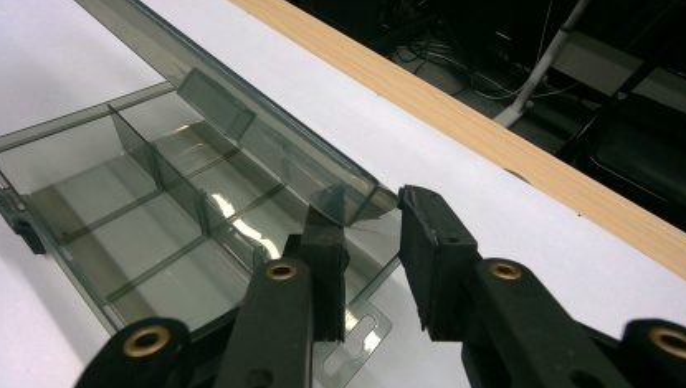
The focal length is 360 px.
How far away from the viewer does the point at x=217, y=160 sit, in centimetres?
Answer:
Roughly 26 centimetres.
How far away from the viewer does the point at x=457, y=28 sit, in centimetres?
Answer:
Roughly 169 centimetres.
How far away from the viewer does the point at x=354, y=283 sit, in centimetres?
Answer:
Roughly 21 centimetres.
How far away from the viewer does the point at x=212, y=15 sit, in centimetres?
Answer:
Roughly 40 centimetres.
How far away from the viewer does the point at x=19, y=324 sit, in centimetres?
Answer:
Roughly 17 centimetres.
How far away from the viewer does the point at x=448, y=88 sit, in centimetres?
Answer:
Roughly 160 centimetres.
